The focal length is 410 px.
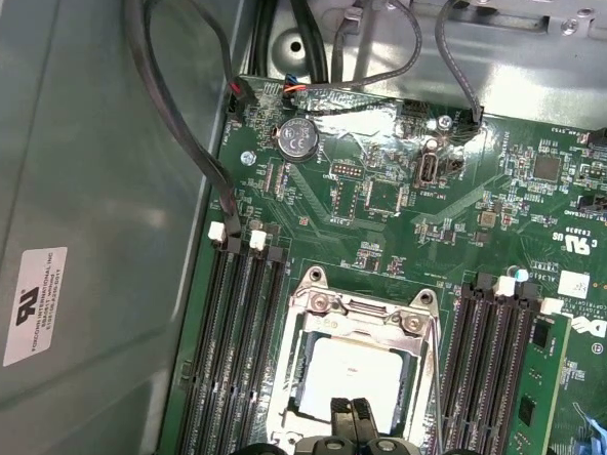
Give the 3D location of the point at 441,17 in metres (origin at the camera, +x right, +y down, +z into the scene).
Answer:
(0.051, -0.078, 0.152)

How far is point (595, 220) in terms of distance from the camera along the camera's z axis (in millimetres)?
195

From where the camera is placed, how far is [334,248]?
20.6 centimetres

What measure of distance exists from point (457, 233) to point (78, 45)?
6.79 inches

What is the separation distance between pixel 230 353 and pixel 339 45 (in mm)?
175

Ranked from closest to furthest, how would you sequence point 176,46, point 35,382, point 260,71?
point 35,382 → point 176,46 → point 260,71

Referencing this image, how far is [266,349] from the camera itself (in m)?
0.205

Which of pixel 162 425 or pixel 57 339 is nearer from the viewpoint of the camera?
pixel 57 339

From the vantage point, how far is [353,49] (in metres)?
0.225

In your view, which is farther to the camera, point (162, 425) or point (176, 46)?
point (162, 425)

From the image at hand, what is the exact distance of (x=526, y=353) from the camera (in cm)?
18.9

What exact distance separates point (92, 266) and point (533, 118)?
217mm

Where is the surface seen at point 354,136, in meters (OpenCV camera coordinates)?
(0.026, -0.046, 0.208)

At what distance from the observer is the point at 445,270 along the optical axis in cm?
20.0

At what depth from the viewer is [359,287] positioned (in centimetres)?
20.4

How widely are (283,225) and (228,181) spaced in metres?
0.048

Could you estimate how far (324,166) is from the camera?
0.683ft

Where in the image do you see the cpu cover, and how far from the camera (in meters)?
[365,308], 0.197 meters
